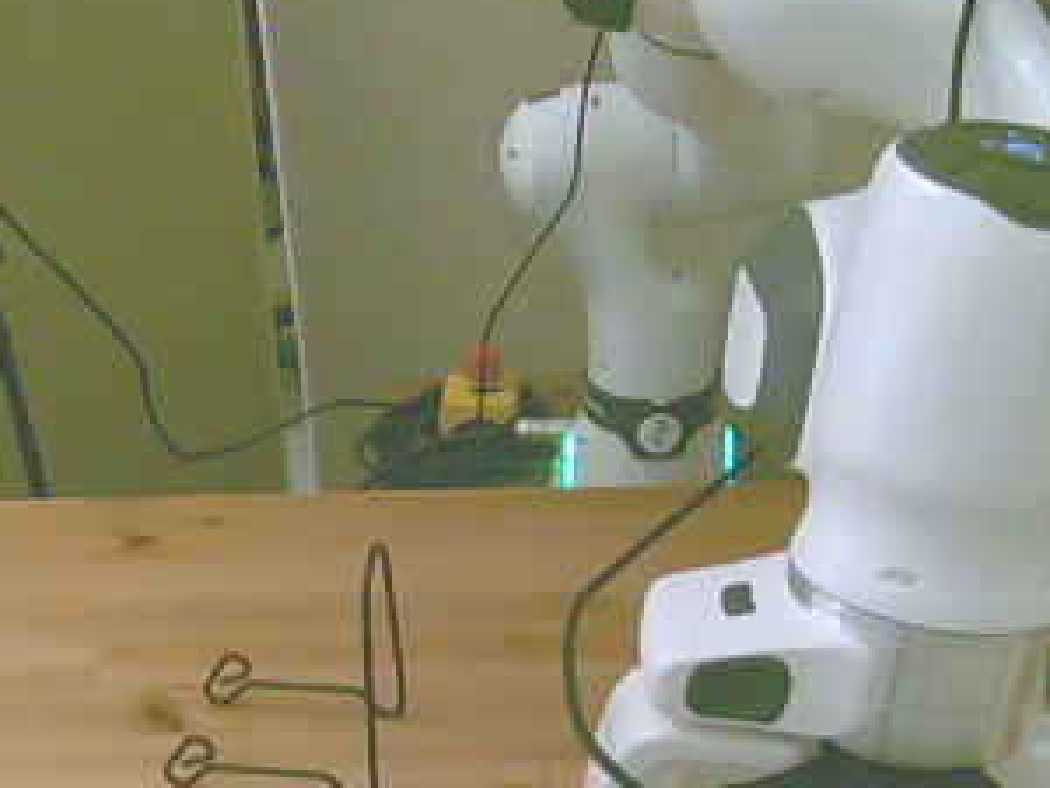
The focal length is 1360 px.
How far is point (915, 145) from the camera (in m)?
0.377
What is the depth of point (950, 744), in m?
0.408
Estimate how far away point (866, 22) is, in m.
0.563
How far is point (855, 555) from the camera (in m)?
0.401
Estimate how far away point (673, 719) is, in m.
0.435
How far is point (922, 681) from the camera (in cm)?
40.0
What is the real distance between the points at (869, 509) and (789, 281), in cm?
8.4
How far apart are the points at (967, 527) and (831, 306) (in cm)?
8.0
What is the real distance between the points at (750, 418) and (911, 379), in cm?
8.3
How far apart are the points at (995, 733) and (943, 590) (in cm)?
5.3
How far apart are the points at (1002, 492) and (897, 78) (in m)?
0.281
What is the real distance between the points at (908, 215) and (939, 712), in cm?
14.3
